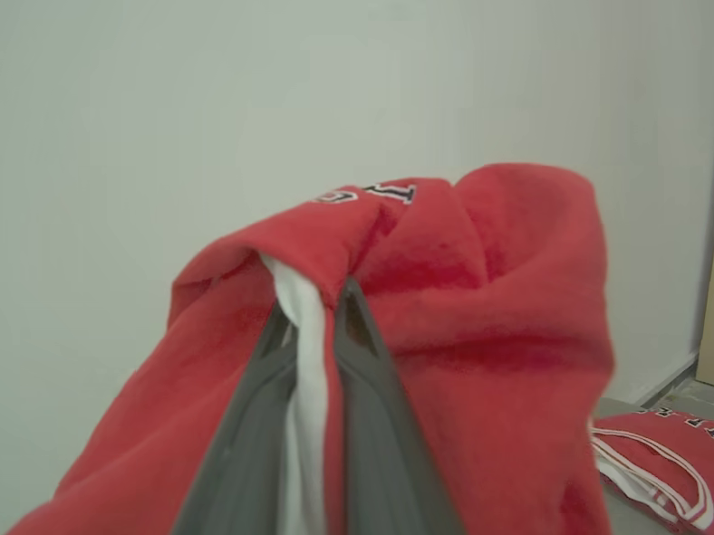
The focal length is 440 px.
Does the spot at (554, 51) lie farther from the camera than the spot at (159, 33)? Yes or no?
Yes
which is nearer, the spot at (584, 115) or the spot at (85, 323)
Use a full sentence.
In the depth comparison of the spot at (584, 115) and the spot at (85, 323), the closer one is the spot at (85, 323).
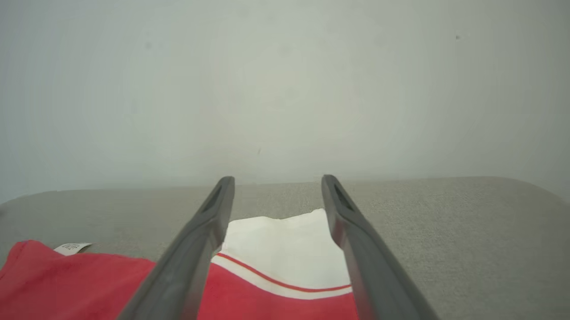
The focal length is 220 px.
Does the spot at (129, 208) lie farther from the camera than the spot at (85, 102)? Yes or no?
No
